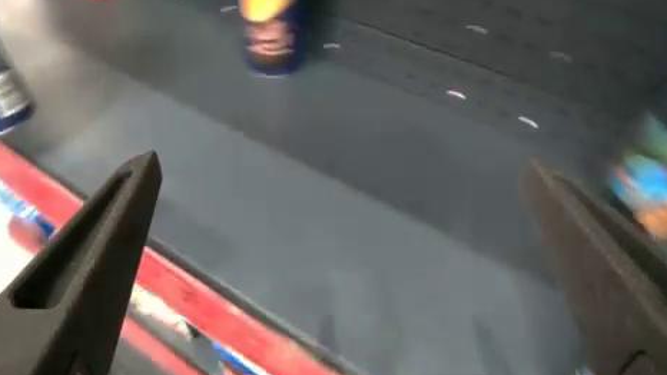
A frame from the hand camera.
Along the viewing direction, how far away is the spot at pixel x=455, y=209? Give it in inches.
I'd say 16.0 inches.
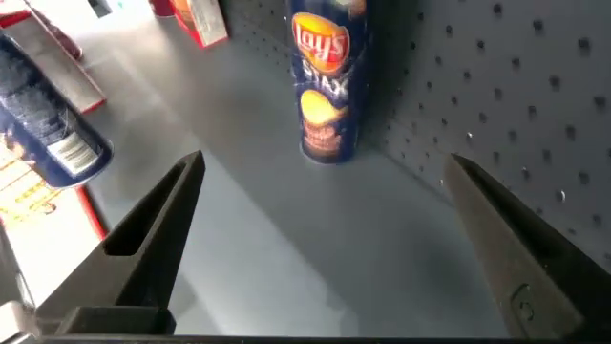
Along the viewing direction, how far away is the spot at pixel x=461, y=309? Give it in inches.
I'd say 11.2 inches.
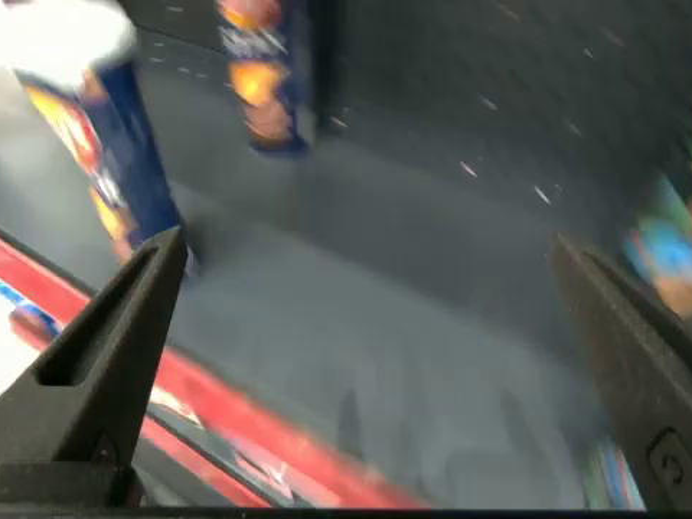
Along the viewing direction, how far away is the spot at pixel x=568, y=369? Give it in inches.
I'd say 13.6 inches.
